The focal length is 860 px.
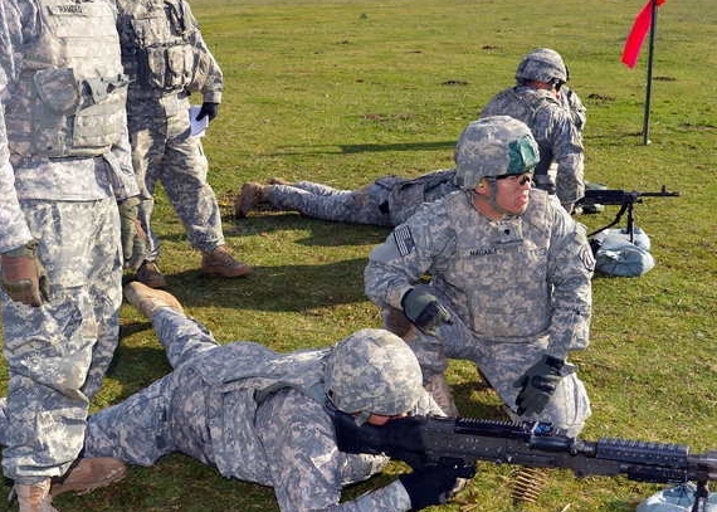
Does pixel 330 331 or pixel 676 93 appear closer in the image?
pixel 330 331

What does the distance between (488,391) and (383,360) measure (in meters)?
2.25

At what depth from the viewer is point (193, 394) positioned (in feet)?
16.7

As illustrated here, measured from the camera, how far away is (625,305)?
782 centimetres

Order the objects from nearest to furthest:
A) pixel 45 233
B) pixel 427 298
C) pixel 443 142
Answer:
pixel 45 233 < pixel 427 298 < pixel 443 142

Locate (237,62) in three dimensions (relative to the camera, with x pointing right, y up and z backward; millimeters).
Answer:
(-3557, 5708, -25212)

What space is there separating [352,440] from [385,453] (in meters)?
0.20

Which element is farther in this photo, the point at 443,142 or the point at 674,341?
the point at 443,142

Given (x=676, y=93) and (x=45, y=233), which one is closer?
(x=45, y=233)

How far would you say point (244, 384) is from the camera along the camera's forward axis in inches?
186

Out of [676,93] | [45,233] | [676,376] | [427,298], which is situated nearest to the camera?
[45,233]

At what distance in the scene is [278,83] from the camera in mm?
20903

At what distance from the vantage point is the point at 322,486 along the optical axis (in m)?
4.39

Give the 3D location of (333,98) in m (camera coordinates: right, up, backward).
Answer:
(-0.53, 3.44, -18.67)

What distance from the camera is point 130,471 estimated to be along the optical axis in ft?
17.7

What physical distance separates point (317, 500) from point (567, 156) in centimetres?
509

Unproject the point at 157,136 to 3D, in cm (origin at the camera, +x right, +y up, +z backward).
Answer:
(-184, 110, -794)

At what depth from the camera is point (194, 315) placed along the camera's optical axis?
7.62m

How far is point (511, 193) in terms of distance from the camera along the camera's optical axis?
5.36m

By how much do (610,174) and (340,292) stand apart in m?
5.86

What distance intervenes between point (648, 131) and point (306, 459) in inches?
484

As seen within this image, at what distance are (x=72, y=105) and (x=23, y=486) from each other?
2009 millimetres

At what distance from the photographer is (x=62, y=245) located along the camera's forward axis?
4483 mm
